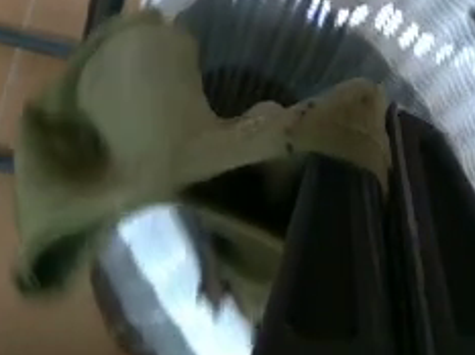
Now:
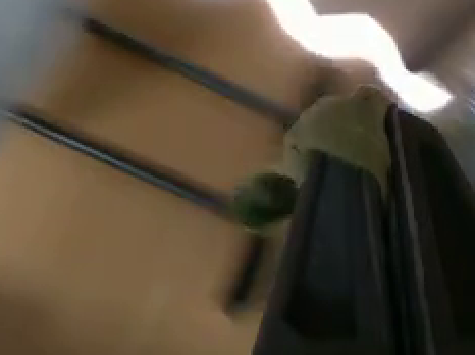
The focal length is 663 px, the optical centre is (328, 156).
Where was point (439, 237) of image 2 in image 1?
on the gripper
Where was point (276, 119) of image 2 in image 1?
[51, 54]
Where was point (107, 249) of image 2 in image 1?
out of view
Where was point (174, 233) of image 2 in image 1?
out of view
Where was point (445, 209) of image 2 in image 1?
on the gripper
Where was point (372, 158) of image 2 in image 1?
on the gripper
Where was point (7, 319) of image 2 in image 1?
out of view
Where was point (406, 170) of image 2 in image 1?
on the gripper
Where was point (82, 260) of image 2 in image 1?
out of view
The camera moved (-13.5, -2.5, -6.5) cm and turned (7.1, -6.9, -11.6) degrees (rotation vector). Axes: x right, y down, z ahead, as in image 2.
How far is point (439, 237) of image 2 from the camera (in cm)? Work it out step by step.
Match in image 1: it moves with the camera, so can't triangulate
Estimated depth ≈ 9.0 cm
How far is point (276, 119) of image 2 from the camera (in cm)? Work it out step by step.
Match in image 1: (51, 54)
Lens distortion: small
Without the rotation = (51, 54) rotated by (-7.1, 6.9, 11.6) degrees = (160, 96)
Disparity in x = 160 - 276 = -116 px
Pixels from centre = 160 - 328 = -168 px
Depth = (focal length × move right - pixels from centre × move ahead) / disparity = (663 × (-13.5) - (-168) × (-6.5)) / (-116) = (-8950.5 - 1092) / (-116) = -10042.5 / (-116) = 86.6 cm
